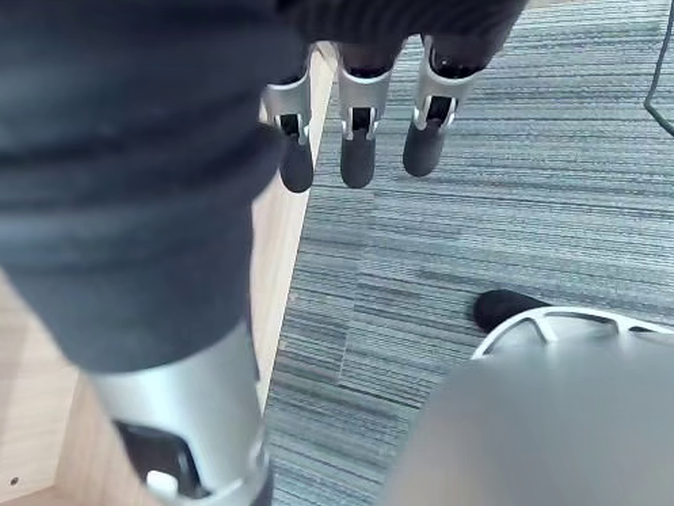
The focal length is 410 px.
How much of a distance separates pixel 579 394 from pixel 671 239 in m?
0.541

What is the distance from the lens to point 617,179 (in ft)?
1.877

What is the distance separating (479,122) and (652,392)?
588 mm

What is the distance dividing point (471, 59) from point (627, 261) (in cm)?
55.8

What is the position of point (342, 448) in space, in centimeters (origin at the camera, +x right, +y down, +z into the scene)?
(0.7, 29.9, 61.6)

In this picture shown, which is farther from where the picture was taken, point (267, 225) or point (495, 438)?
point (267, 225)

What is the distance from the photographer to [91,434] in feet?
2.221

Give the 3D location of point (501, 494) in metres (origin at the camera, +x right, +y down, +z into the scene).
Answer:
(0.039, 0.058, 0.098)

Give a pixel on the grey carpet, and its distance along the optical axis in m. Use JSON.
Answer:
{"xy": [537, 206], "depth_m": 0.596}

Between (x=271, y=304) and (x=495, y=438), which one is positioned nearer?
(x=495, y=438)

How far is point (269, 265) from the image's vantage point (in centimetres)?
65.9

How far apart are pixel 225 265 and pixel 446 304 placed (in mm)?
589

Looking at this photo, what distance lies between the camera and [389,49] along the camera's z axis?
0.108 metres

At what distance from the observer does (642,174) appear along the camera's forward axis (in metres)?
0.564

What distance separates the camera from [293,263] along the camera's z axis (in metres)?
0.700

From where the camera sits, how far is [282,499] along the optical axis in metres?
0.630

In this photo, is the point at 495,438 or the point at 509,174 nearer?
the point at 495,438

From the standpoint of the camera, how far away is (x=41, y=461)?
26.29 inches
